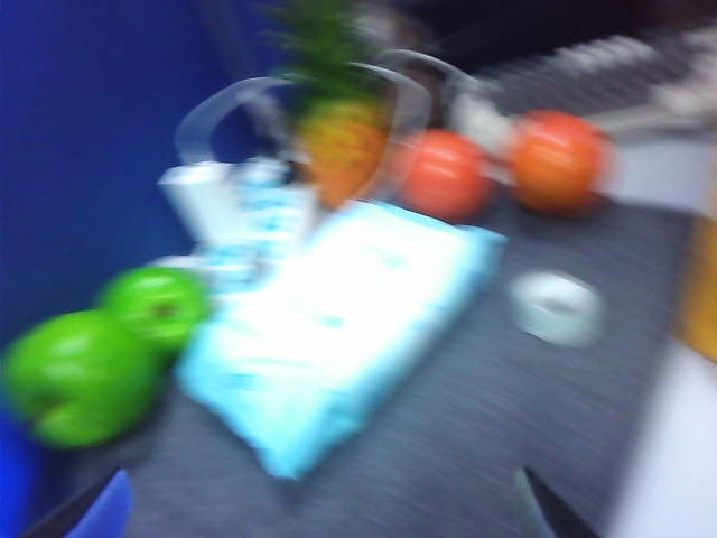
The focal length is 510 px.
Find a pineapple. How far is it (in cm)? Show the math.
Position in the image: (340, 118)
Edge pixels: (292, 108), (369, 88)
Apparent size = sqrt((369 - 292)**2 + (108 - 88)**2) = 80 px
True size ~ 7.8 cm
Depth = focal length * true size / apparent size = 510 * 7.8 / 80 = 49.7 cm
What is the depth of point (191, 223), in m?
0.495
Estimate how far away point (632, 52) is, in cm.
55.3
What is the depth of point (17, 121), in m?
0.340
